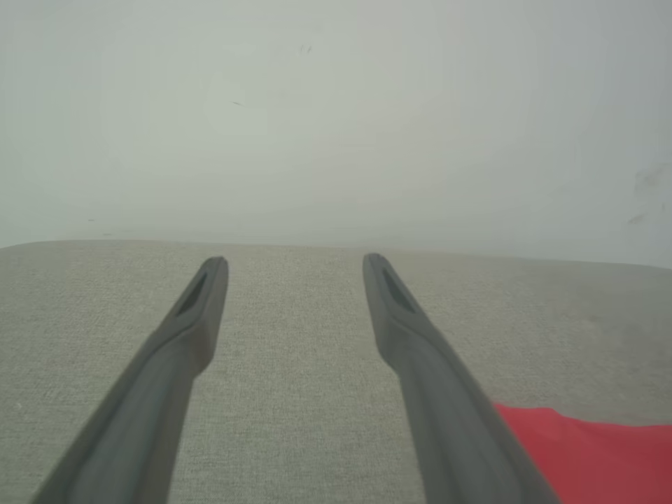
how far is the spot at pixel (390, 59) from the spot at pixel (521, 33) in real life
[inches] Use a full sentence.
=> As the crow flies, the spot at pixel (521, 33) to the spot at pixel (390, 59) is 8.7in.
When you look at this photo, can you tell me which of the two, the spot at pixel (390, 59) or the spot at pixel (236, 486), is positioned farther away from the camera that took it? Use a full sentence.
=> Between the spot at pixel (390, 59) and the spot at pixel (236, 486), the object deeper in the scene is the spot at pixel (390, 59).
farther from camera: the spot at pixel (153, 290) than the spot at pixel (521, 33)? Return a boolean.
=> false
